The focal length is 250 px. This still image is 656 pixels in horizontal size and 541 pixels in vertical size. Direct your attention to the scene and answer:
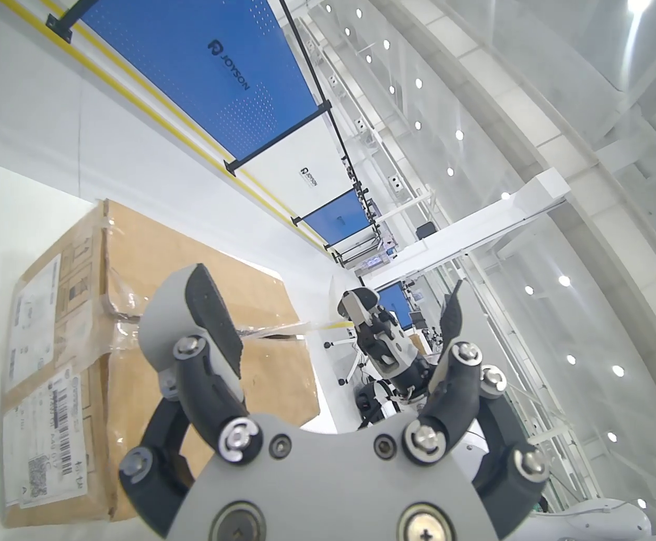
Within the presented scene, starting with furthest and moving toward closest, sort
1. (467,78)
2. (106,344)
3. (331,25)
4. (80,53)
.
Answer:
(331,25) → (467,78) → (80,53) → (106,344)

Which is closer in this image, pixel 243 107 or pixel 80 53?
pixel 80 53

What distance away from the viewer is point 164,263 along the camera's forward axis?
0.813 feet

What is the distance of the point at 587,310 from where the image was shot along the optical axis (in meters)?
5.823

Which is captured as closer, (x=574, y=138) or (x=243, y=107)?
(x=243, y=107)

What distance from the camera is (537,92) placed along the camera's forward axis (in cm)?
577.4

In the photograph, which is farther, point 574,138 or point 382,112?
point 382,112

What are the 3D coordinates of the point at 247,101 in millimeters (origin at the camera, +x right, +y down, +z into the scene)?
(-659, -1379, 1997)

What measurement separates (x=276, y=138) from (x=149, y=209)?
5.018ft

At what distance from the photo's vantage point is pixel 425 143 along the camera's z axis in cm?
894.8

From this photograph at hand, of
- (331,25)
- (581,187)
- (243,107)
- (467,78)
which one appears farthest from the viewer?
(331,25)

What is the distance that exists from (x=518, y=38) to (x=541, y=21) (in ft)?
2.241

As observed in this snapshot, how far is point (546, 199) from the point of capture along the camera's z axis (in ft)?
17.591

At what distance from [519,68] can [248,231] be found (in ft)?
28.025

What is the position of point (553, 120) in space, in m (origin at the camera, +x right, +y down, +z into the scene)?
(5.675, -3.790, 5.722)

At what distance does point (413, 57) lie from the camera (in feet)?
26.535

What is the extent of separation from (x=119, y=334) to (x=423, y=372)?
0.317m

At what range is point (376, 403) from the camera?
257.1 cm

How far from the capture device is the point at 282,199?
10.836 feet

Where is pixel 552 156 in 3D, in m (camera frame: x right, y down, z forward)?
(5.423, -2.773, 5.584)

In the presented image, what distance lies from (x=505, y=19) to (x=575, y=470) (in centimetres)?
1249.7

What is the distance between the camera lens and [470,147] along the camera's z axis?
774.5 centimetres

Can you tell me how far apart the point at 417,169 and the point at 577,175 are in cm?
468.3
